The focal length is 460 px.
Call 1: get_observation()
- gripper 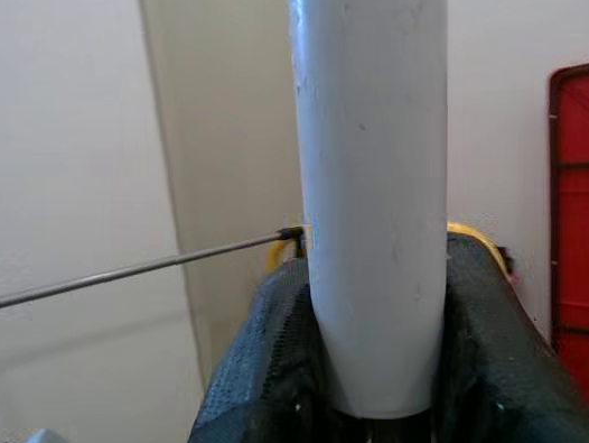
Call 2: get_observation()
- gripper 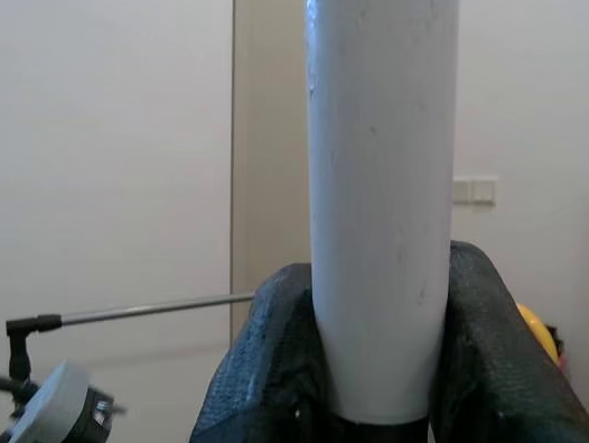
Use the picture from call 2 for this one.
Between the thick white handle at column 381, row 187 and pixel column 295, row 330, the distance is 25 mm.
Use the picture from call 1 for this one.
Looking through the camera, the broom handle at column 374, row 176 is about 61 mm away.
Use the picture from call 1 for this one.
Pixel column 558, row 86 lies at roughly 995 mm from the camera.
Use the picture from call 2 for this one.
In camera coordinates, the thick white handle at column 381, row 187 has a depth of 62 mm.
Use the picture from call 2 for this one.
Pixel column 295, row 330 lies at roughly 67 mm from the camera.
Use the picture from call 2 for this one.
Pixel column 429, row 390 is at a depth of 70 mm.
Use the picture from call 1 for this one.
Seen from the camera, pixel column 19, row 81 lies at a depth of 862 mm.
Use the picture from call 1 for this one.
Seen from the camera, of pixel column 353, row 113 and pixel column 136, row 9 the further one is pixel column 136, row 9.
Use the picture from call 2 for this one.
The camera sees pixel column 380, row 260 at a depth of 64 mm.
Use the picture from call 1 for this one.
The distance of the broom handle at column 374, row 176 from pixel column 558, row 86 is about 1144 mm.
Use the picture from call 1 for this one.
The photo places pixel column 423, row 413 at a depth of 70 mm.
